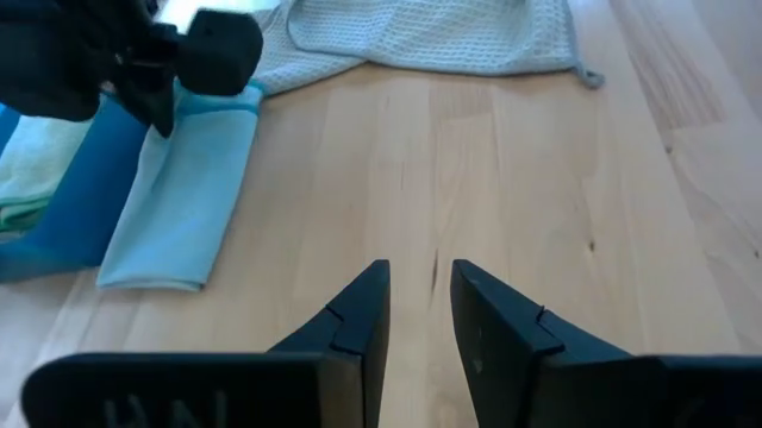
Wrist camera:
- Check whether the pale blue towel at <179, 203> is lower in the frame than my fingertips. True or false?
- false
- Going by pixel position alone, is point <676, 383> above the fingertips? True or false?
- false
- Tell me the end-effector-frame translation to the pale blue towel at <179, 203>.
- left 178 millimetres; down 40 millimetres; forward 200 millimetres
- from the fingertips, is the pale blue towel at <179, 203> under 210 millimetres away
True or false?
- false
